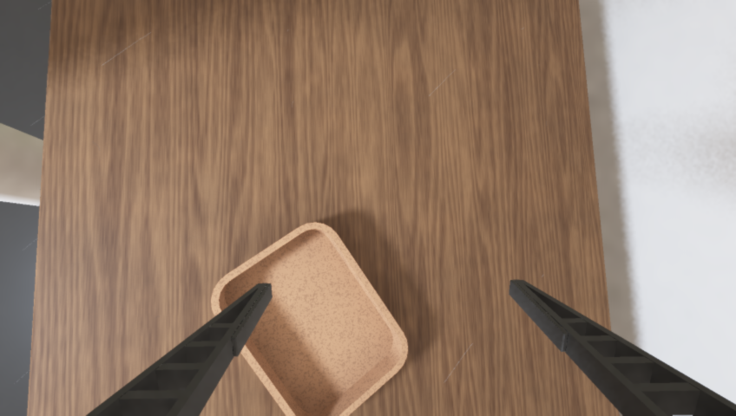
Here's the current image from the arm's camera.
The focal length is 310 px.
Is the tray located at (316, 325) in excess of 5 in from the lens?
Yes.

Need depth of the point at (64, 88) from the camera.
From the viewpoint of this photo, the point at (64, 88) is 25.8 cm away.

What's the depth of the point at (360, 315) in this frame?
The point at (360, 315) is at a depth of 30.1 cm.

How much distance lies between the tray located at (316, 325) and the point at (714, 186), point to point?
The tray located at (316, 325) and the point at (714, 186) are 52.5 cm apart.

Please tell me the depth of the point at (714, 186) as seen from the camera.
Seen from the camera, the point at (714, 186) lies at a depth of 39.9 cm.

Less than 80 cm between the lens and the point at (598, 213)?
Yes.

